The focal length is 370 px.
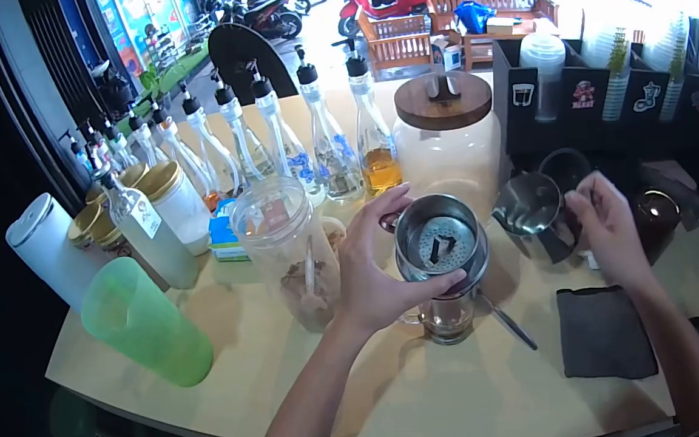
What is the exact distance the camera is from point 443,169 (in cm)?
60.1

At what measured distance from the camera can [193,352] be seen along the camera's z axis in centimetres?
47.6

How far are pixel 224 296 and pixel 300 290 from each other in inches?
8.84

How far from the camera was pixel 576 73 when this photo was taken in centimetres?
38.1

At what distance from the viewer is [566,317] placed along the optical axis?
0.40 m

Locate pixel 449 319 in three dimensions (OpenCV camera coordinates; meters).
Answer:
(0.112, 0.116, 0.405)

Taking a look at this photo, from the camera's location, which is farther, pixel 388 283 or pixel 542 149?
pixel 542 149

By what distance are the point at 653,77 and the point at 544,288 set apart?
0.34 m

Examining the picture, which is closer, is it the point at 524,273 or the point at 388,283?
the point at 388,283

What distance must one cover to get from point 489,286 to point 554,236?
12.9cm

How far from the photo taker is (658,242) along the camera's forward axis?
0.36 metres

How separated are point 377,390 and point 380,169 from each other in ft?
1.13

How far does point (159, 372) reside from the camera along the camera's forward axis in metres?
0.43

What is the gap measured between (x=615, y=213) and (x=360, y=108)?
38.7cm

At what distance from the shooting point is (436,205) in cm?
34.8

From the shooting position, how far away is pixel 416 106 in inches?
17.02

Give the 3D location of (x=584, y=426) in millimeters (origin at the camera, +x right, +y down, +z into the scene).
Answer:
(319, 298, 387)

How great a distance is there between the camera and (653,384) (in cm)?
31.3

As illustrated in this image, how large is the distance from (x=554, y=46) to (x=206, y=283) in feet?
2.14

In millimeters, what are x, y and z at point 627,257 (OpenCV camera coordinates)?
(243, 34, 262)
